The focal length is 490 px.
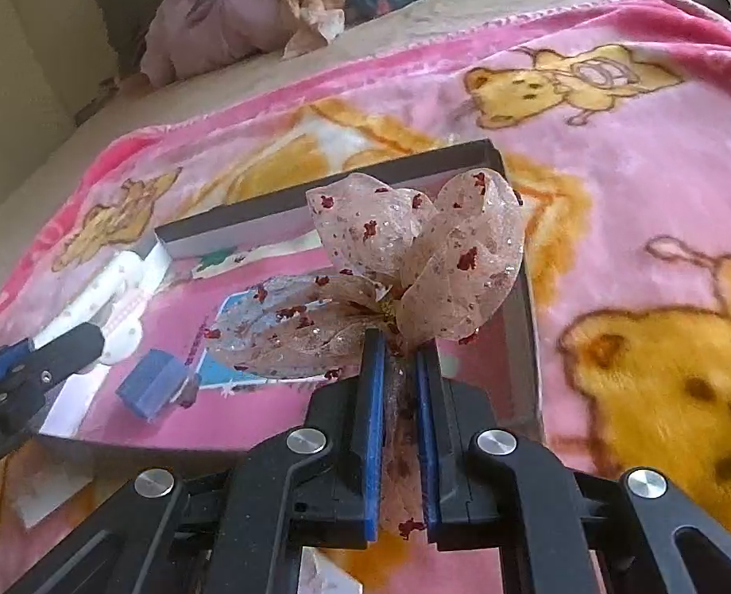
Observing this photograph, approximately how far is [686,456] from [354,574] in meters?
0.138

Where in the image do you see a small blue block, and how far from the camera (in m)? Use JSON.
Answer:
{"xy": [153, 383], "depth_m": 0.265}

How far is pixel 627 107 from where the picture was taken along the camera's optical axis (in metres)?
0.342

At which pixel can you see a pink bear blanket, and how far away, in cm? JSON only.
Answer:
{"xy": [721, 220], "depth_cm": 22.4}

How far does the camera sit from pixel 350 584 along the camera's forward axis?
0.169 metres

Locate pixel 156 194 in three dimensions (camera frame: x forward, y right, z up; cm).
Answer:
(58.1, -27.3, 12.4)

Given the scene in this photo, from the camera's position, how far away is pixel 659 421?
168 mm

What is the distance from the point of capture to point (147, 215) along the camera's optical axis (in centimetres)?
54.7

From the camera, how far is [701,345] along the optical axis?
7.12 inches

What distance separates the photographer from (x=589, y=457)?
0.568 ft

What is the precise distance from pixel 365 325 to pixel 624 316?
0.478 feet

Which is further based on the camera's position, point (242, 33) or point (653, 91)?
point (242, 33)

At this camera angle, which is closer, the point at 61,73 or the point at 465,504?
the point at 465,504

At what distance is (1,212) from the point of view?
1.131 m

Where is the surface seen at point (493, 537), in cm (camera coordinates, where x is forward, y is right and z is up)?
(6.7, 1.9, -3.8)

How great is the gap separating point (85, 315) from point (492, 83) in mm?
443

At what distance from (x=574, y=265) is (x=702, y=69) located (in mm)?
267

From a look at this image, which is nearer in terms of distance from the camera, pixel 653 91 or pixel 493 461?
pixel 493 461

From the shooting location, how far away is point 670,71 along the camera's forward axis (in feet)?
1.160
